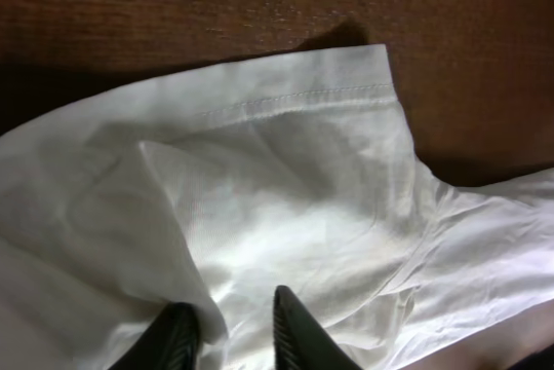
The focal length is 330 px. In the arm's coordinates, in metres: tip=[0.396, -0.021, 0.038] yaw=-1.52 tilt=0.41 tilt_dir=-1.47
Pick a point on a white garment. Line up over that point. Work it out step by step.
White garment: pixel (227, 180)
Going straight down, the gripper lands at: (210, 261)
Error right in the picture ≈ 0.009 m
Error up in the picture ≈ 0.027 m
Picture right, in the arm's axes = (cos(yaw), sin(yaw)) = (cos(-1.52), sin(-1.52)) = (0.051, -0.999)
Picture up, in the arm's axes = (-sin(yaw), cos(yaw)) = (0.999, 0.051)
Move = error right × picture right + error up × picture up = 0.009 × (0.051, -0.999) + 0.027 × (0.999, 0.051) = (0.027, -0.008) m
Target = tip + move = (0.396, -0.021) + (0.027, -0.008) = (0.423, -0.029) m
Length of the move = √(0.027² + (-0.008)²) = 0.028 m
Lined up before moving (within 0.02 m)? 0.028 ≥ 0.02, so no
